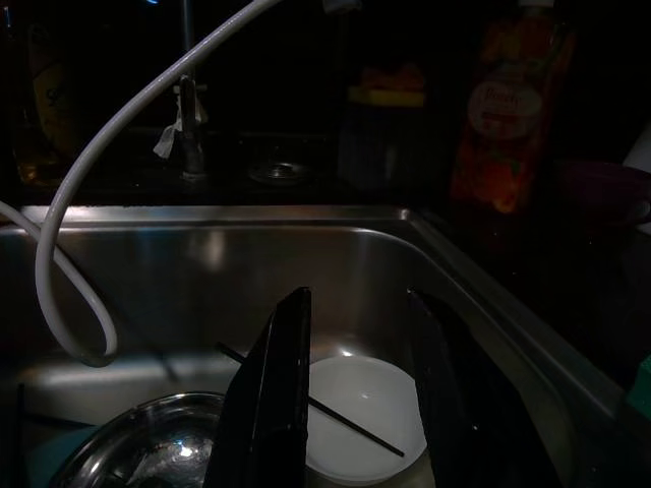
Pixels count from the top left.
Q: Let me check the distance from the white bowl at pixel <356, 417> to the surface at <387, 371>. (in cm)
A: The distance is about 6.4 cm.
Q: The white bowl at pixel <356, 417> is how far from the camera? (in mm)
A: Roughly 424 mm from the viewpoint.
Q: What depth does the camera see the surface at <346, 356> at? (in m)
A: Its depth is about 0.489 m.
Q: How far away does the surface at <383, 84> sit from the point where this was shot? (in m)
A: Close to 0.469 m.
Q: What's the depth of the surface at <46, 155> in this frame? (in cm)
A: The surface at <46, 155> sits about 42.5 cm away.
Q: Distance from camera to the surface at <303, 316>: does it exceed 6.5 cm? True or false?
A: True
